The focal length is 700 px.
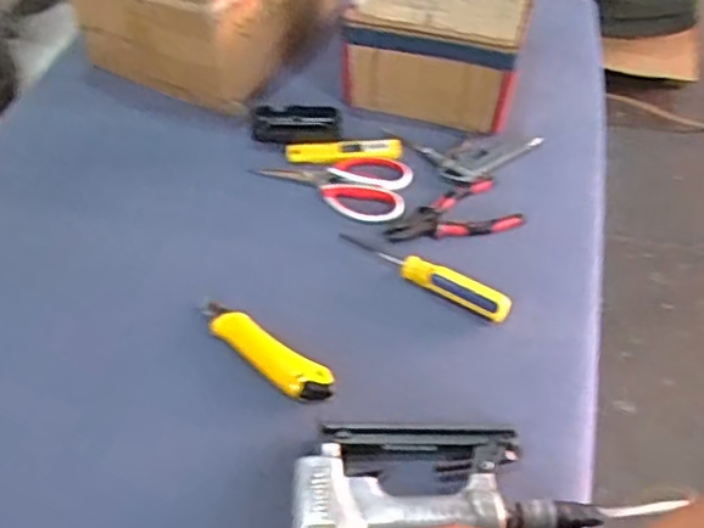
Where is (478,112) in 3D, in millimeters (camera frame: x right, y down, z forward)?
(160, -192, 887)

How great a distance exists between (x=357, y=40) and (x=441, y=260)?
0.972ft

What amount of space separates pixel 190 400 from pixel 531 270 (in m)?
0.374

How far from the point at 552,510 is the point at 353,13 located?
1.921 feet

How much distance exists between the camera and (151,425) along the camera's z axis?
65.2cm

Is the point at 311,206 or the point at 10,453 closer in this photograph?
the point at 10,453

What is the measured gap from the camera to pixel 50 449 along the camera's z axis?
64.3 cm

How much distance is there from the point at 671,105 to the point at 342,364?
178.1 cm

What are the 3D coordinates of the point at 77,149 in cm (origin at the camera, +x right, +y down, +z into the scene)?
(-32.8, -13.8, 83.8)

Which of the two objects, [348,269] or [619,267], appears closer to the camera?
[348,269]

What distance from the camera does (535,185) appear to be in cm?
82.1

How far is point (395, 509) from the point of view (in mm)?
567

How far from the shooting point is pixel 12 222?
2.581 feet

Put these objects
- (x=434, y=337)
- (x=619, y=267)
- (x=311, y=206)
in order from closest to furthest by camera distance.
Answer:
(x=434, y=337) < (x=311, y=206) < (x=619, y=267)

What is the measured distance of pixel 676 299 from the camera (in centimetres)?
166.8

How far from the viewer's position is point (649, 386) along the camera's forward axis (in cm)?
150.2

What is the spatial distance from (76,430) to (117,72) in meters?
0.505

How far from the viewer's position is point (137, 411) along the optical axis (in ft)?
2.165

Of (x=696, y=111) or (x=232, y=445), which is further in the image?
(x=696, y=111)

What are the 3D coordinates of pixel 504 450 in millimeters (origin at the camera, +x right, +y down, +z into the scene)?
(134, 163, 613)

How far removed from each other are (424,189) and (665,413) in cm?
96.4

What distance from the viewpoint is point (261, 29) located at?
0.873 m

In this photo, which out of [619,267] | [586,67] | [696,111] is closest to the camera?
[586,67]
